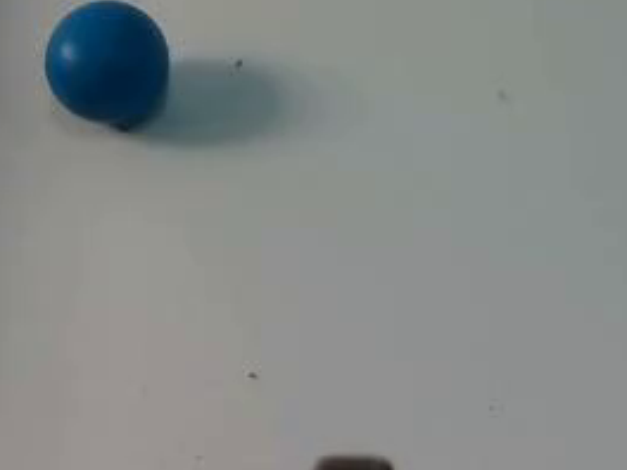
Input: Planning a pinch grasp: is the blue ball narrower than the 3.7 in finger gap?
Output: yes
